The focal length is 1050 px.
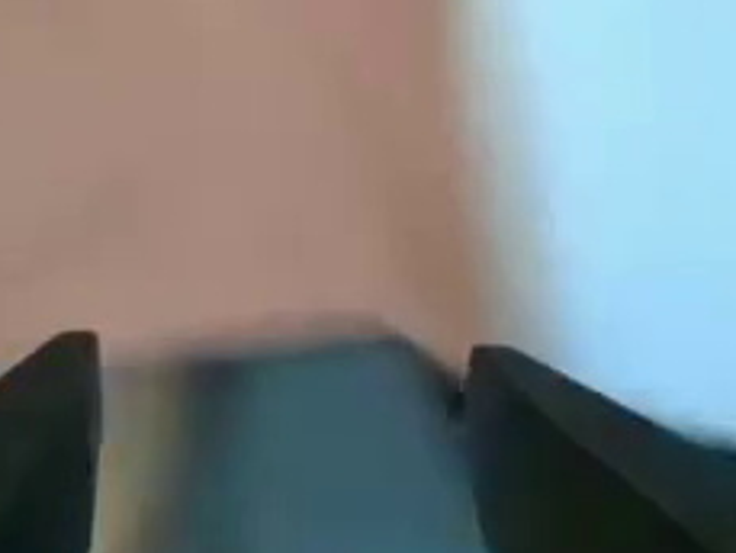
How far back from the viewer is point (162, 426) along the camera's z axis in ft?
0.65

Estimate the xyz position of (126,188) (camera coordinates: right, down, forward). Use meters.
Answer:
(-0.050, -0.018, 0.210)

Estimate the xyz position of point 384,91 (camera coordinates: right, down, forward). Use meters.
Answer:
(0.003, -0.042, 0.240)

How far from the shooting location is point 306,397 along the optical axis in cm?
19.0

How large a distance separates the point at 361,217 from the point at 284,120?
0.089ft

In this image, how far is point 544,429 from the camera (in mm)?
92

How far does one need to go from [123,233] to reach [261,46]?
0.178ft

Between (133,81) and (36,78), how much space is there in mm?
21

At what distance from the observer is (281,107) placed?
0.753 feet

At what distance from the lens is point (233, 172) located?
223 mm

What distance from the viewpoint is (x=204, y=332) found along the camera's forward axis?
0.21m

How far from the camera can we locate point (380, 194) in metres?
0.24

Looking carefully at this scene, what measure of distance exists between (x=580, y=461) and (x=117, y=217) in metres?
0.14

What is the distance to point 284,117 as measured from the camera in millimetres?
230

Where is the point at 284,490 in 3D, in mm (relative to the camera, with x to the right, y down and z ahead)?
(-15, 37, 187)

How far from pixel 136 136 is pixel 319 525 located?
0.09 metres

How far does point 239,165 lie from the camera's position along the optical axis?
0.22 meters
